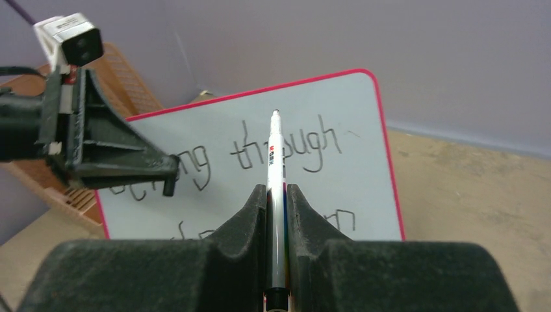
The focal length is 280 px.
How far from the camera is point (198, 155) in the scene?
1.275 ft

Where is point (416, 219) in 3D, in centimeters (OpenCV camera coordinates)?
(23.6, 10.2, 48.8)

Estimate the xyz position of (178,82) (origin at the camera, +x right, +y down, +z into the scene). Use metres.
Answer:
(-0.346, -0.262, 0.949)

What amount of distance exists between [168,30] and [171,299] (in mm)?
995

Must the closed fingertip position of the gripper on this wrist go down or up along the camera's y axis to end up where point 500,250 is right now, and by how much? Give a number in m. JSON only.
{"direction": "down", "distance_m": 0.122}

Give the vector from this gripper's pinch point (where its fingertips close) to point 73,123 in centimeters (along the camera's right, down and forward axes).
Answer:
(-17.1, -4.6, 8.2)

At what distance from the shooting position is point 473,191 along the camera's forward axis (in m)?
0.51

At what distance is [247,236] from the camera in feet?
0.26

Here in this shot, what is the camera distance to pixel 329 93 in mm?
380

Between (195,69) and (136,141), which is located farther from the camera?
(195,69)

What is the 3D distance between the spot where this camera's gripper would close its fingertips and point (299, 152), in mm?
240

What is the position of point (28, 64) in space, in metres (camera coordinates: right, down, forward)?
(-0.552, -0.210, 0.610)

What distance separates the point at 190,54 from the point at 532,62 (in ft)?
2.85

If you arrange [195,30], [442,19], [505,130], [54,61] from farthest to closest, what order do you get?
[195,30] > [505,130] > [442,19] > [54,61]

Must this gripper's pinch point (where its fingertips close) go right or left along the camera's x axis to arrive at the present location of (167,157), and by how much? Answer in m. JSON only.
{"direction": "left", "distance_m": 0.108}

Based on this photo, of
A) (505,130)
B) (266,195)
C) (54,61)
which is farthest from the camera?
(505,130)

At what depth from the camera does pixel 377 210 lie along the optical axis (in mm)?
392

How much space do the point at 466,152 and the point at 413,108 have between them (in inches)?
5.69

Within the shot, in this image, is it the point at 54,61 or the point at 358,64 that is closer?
the point at 54,61

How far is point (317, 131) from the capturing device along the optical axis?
0.38 m

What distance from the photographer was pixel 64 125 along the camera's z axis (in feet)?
0.77

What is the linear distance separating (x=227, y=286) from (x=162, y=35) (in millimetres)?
975

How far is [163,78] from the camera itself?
2.944 ft

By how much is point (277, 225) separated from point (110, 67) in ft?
2.59

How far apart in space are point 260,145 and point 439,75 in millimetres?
420

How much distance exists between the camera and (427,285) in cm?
3.1
